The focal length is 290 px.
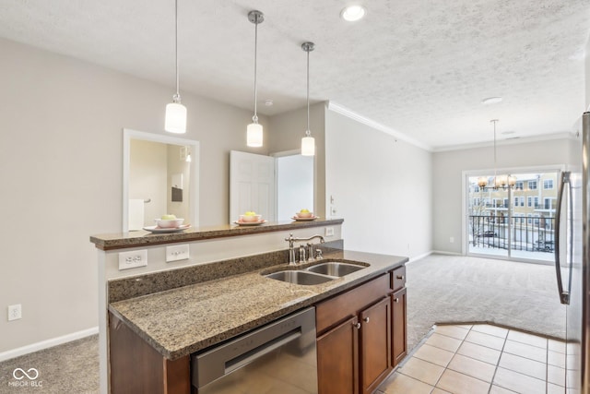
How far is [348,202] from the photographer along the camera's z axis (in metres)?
4.28

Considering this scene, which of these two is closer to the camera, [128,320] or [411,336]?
[128,320]

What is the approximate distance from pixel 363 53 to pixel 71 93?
2794 mm

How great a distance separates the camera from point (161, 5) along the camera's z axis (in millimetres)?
2010

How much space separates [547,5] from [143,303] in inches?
124

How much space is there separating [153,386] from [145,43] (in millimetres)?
2612

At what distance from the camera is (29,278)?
251cm

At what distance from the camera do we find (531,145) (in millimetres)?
6062

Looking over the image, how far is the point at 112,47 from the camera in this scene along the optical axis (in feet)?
8.41

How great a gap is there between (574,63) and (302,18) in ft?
9.09

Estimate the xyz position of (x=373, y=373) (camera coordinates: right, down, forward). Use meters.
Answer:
(0.53, 1.17, 1.92)

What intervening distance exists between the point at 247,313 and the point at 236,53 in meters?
2.37

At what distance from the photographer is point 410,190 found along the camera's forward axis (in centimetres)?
622

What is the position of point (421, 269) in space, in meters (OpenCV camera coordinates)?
(2.44, 1.40, 5.53)

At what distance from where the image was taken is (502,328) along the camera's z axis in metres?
3.06

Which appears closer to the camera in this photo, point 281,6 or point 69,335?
point 281,6

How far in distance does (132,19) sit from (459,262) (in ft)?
22.2

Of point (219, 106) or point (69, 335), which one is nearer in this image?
point (69, 335)

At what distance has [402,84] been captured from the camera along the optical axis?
3.38 meters

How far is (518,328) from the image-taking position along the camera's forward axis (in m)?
3.02

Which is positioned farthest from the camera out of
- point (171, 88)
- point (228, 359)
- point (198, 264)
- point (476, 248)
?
point (476, 248)

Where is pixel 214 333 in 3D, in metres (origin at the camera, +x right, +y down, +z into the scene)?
(-0.29, 0.49, 1.02)

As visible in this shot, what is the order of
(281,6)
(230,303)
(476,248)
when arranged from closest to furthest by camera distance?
(230,303), (281,6), (476,248)
